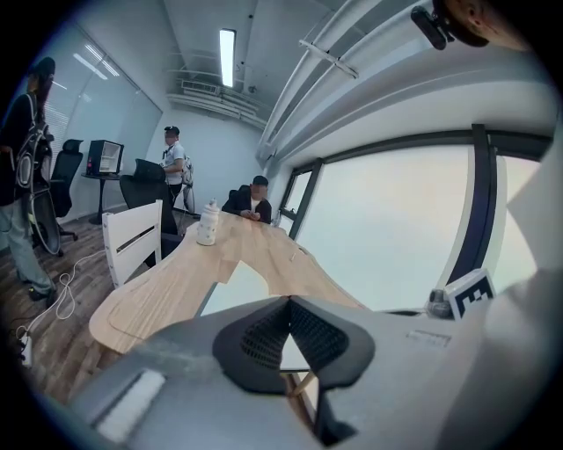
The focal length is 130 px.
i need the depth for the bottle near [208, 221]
49.0 centimetres.

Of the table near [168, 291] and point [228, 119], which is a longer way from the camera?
Point [228, 119].

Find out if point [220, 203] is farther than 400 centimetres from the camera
No.

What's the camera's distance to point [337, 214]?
124.8 centimetres.

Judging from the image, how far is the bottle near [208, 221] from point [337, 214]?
112.8 centimetres.

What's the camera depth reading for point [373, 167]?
94.5 centimetres.

